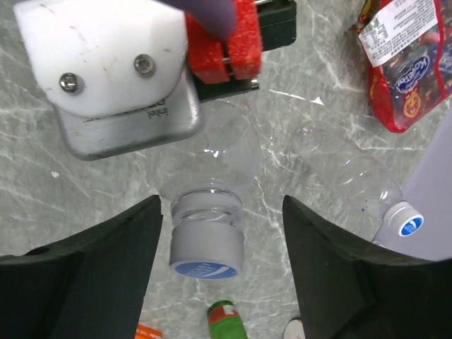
Moving the red snack packet at (404, 34) only sideways to close the gap with the cap at (206, 247), does it go left or right? -> Left
Reading the picture like a line of English text, which of the cap at (206, 247) or the red snack packet at (404, 34) would you reach first? -> The cap
Suppose the image is a map with north at the top. Is the cap at (206, 247) north of the red snack packet at (404, 34)? -> No
Would a line sliding down from the top of the photo reach the green bottle at (224, 321) before the red snack packet at (404, 34)? -> No
